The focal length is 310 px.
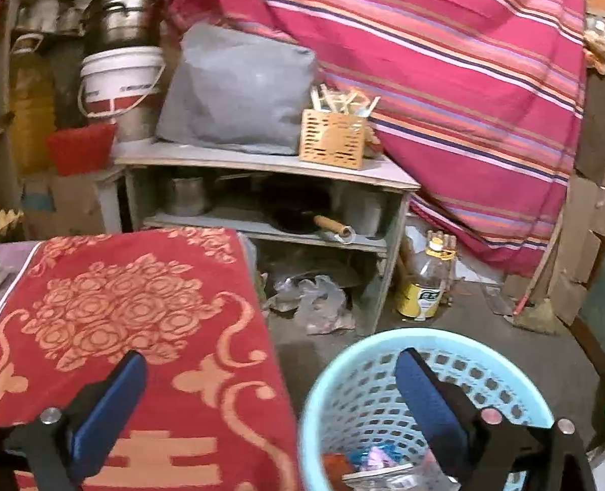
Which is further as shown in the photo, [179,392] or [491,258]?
[491,258]

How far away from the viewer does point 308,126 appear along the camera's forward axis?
705 mm

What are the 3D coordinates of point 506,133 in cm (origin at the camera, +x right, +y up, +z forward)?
(79.9, 43.5, 96.1)

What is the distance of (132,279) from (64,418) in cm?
33.1

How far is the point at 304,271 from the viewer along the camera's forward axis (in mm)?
1003

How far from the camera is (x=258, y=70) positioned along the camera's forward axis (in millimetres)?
692

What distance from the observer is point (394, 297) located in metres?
1.134

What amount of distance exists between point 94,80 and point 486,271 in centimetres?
180.3

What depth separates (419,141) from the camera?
3.256 feet

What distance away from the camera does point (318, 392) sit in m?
0.218

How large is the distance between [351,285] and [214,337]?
2.550 feet

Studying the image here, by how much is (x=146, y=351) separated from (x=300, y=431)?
6.39 inches

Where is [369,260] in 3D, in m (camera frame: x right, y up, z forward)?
(0.208, -0.045, 0.951)

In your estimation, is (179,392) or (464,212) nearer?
(179,392)

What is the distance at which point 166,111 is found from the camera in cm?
85.2

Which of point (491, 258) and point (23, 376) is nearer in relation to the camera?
point (23, 376)

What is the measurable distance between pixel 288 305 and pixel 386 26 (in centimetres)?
99.8

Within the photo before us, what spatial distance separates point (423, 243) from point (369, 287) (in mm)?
415

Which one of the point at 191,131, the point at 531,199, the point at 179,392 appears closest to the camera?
the point at 179,392

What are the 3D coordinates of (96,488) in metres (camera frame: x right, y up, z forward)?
(-0.135, -0.166, 0.126)

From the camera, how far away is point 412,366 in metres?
0.100

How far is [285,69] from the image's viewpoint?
68.7 centimetres

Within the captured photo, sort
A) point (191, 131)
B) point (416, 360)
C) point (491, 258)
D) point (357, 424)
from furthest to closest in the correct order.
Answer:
point (491, 258) → point (191, 131) → point (357, 424) → point (416, 360)
